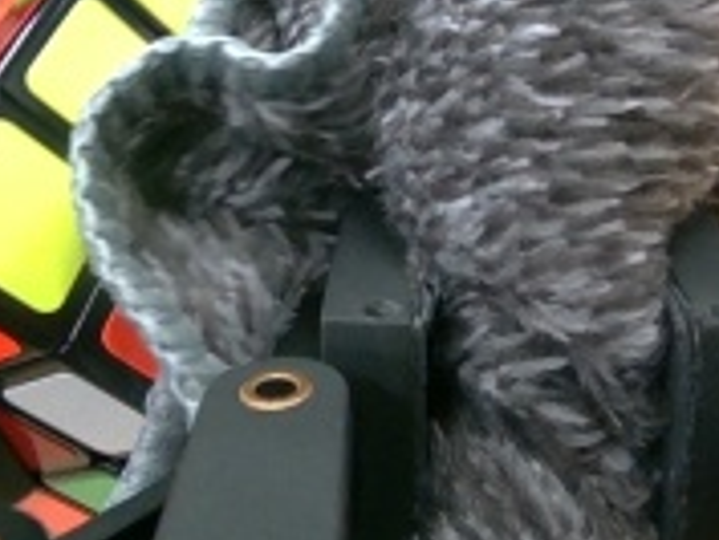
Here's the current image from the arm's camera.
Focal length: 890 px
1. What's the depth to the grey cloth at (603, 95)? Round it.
About 8 cm from the camera.
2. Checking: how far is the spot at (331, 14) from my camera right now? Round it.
The spot at (331, 14) sits about 8 cm away.
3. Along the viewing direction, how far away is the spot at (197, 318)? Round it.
It's 9 cm away.
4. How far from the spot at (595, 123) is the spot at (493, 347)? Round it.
Estimated: 2 cm.
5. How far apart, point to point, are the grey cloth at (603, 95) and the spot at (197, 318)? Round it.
Straight line: 4 cm.
